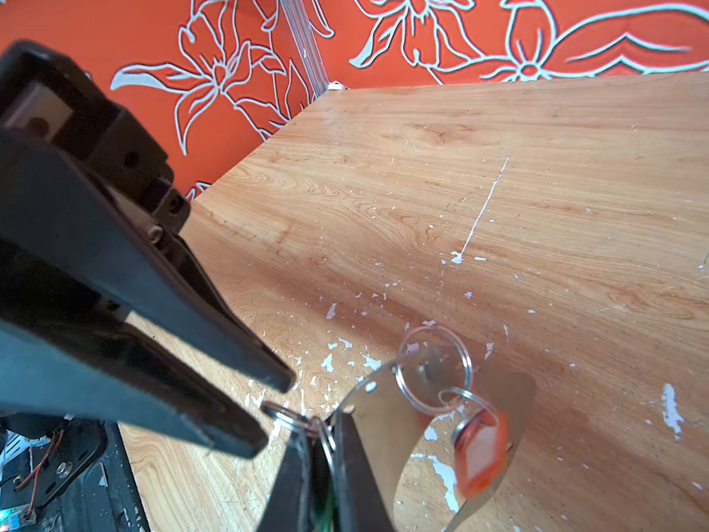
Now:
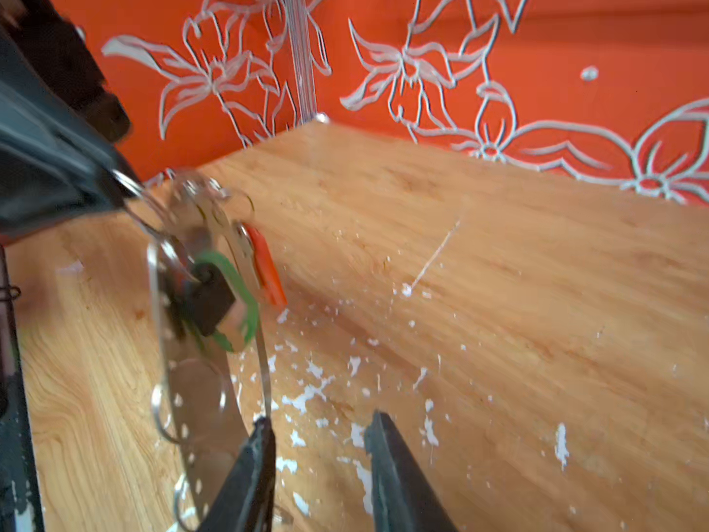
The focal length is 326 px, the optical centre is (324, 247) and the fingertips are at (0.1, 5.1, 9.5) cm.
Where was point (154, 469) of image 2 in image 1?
[238, 485]
